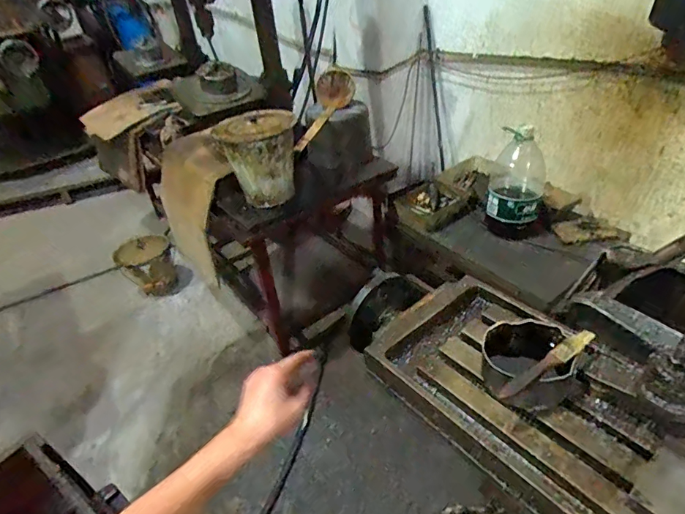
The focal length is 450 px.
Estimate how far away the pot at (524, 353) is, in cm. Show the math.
Opposite edges: (481, 363), (577, 363)
Actual span across the line of sight ≈ 12.4 cm
Span in pixels = 577 − 481 = 96 px
Distance from the camera = focal length × actual span ÷ span in pixels = 450 × 12.4 ÷ 96 = 58.1 cm
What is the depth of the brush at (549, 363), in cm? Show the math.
Opposite edges: (500, 399), (591, 331)
Actual span across the line of sight ≈ 13.4 cm
Span in pixels = √((591 − 500)² + (399 − 331)²) = 114 px
Distance from the camera = focal length × actual span ÷ span in pixels = 450 × 13.4 ÷ 114 = 52.9 cm
